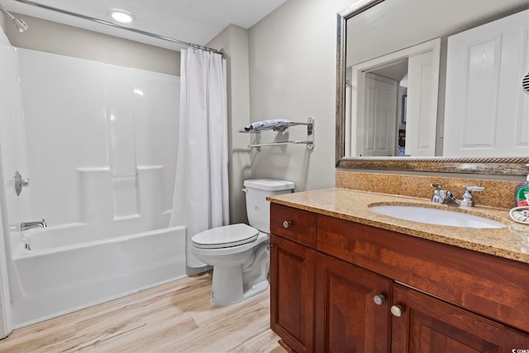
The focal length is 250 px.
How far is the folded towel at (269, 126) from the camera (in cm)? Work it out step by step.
Edges: (243, 127), (289, 122)
Real size ≈ 33.0 cm
Size in the image = √((289 - 243)² + (127 - 122)²) = 46 px
Distance from the camera = focal length · real size / size in the image = 250 · 33.0 / 46 = 179.3 cm
